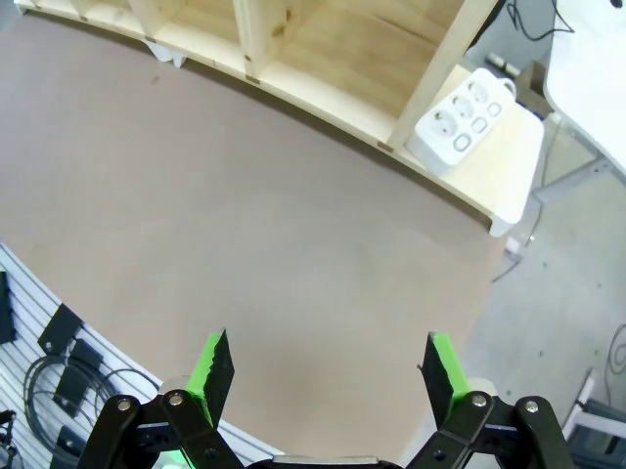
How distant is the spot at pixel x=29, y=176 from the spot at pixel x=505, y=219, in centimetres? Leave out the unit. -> 72.6
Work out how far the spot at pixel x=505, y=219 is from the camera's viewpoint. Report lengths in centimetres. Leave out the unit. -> 41.9
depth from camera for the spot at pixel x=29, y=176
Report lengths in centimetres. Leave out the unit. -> 44.4
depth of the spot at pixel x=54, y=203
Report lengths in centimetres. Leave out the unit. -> 43.9
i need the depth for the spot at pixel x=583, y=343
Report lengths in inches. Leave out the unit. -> 55.1
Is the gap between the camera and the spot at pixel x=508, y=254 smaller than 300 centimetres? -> Yes.
